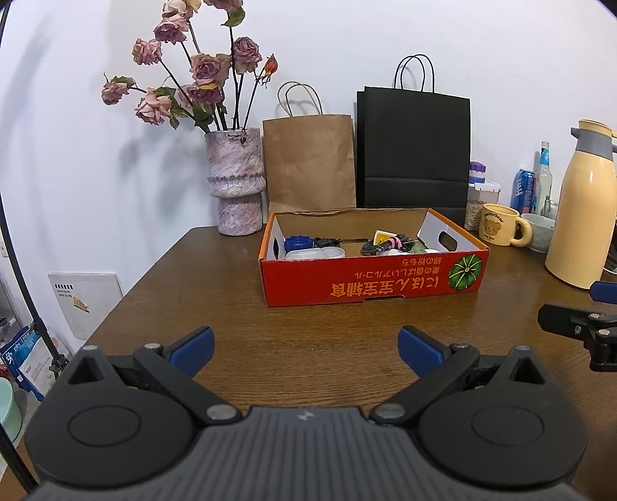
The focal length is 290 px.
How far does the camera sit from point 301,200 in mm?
661

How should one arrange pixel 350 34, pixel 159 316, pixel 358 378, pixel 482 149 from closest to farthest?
pixel 358 378 → pixel 159 316 → pixel 350 34 → pixel 482 149

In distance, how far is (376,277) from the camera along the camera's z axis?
0.370 meters

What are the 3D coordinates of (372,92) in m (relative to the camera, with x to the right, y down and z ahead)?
(0.137, -0.345, 0.523)

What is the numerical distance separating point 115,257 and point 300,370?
0.833 meters

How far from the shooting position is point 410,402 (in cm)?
6.3

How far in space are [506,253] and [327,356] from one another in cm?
48.5

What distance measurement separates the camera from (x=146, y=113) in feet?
1.402

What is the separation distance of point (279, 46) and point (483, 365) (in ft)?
2.455

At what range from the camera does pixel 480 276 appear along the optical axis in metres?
0.382

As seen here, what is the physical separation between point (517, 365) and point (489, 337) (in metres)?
0.280

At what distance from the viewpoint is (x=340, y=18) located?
0.530 m

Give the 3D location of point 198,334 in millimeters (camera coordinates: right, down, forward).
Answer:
(-48, 35, 119)

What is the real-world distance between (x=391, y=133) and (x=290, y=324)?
0.450 meters

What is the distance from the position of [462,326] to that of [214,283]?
37.5 centimetres

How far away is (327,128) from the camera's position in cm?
60.3

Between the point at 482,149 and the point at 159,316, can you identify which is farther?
the point at 482,149

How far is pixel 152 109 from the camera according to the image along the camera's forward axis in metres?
0.431

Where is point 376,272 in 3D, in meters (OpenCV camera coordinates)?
(0.091, 0.021, 0.367)

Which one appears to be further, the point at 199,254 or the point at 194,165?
the point at 194,165

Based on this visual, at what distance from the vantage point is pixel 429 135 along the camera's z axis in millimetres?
550

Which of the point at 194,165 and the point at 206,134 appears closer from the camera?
the point at 206,134

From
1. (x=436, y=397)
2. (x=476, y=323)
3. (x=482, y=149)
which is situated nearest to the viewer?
(x=436, y=397)
